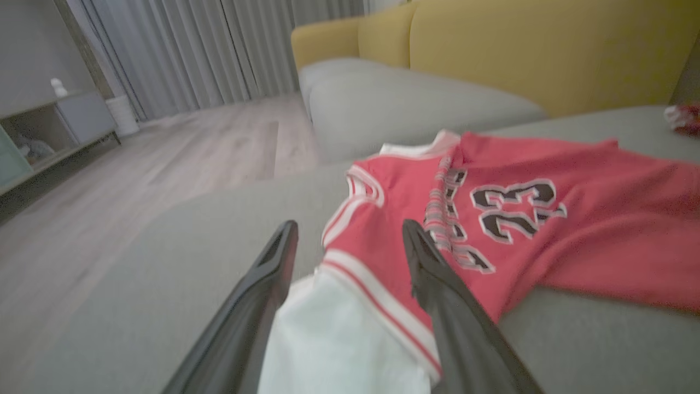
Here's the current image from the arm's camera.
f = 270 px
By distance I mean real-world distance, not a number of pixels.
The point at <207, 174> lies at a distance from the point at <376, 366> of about 157.5 cm.
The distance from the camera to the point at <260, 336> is 6.8 cm.
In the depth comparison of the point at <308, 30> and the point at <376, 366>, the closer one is the point at <376, 366>.
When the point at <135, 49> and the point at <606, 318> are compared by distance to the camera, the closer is the point at <606, 318>.
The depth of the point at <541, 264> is 19.1 cm.
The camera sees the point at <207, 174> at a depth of 147.8 cm.
